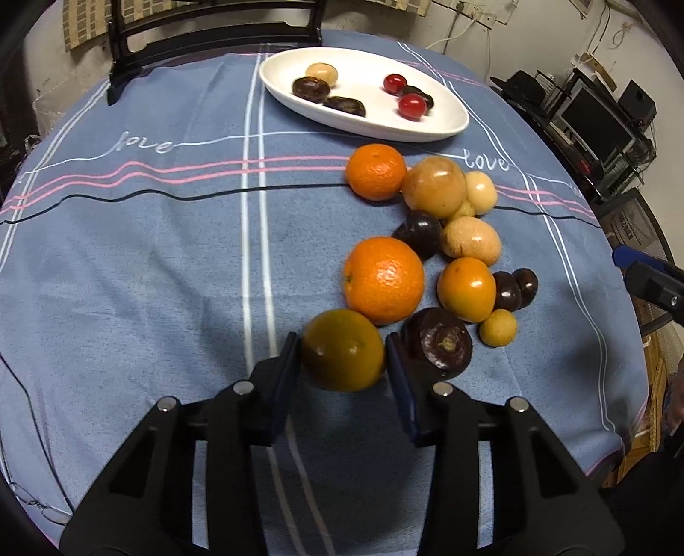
Say the depth of the spot at pixel (287, 74). I need it in inches.
Answer: Approximately 10.1 inches.
Now find how far the spot at pixel (537, 285) is from the spot at pixel (287, 74). I need it in inches.
Answer: Approximately 13.8 inches.
the spot at pixel (343, 116) or the spot at pixel (563, 218) nearer to camera
Answer: I'd say the spot at pixel (343, 116).
